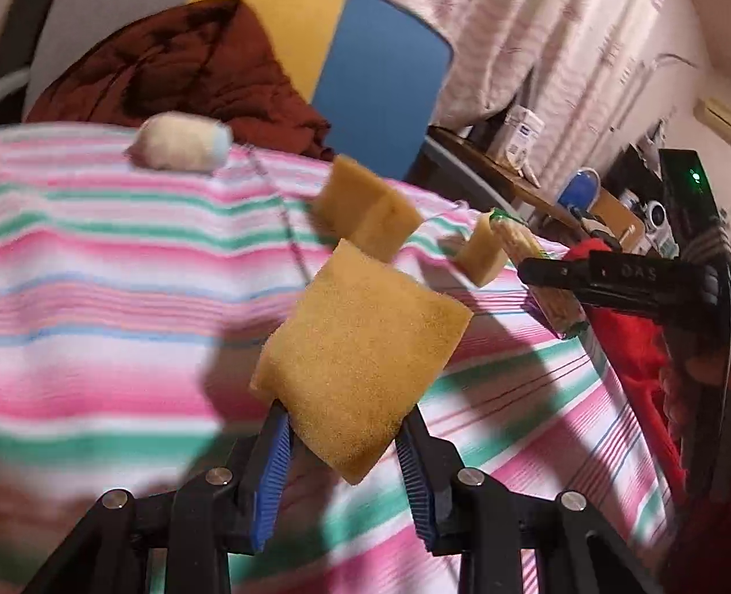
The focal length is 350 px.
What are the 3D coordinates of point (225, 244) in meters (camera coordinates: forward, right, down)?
(0.212, -0.089, -0.034)

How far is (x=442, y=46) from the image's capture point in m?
0.854

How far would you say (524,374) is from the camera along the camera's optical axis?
9.62 inches

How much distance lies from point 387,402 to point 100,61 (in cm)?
83.3

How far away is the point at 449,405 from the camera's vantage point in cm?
18.1

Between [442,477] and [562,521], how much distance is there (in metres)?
0.031

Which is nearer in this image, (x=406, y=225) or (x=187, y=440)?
(x=187, y=440)

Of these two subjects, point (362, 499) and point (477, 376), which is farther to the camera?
point (477, 376)

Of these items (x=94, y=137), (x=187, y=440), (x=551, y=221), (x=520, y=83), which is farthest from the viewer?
(x=551, y=221)

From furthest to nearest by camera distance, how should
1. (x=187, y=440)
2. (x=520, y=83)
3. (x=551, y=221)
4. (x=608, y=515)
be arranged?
(x=551, y=221) → (x=520, y=83) → (x=608, y=515) → (x=187, y=440)

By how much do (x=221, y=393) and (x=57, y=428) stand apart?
0.071m

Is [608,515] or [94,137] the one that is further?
[94,137]

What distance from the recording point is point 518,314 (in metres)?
0.324

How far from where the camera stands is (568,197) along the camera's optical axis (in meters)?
1.709

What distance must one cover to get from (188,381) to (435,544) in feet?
0.368

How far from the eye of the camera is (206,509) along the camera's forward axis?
0.059 metres

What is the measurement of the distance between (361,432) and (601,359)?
1.149ft

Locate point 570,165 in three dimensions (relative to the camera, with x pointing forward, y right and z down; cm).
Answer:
(149.0, 105.0, -67.3)

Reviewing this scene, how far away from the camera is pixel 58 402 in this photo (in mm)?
89

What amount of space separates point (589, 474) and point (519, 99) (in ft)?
4.373

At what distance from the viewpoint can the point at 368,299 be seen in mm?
124

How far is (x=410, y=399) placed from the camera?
0.361 ft

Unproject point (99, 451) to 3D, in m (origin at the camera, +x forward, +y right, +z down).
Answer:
(0.087, -0.091, 0.052)
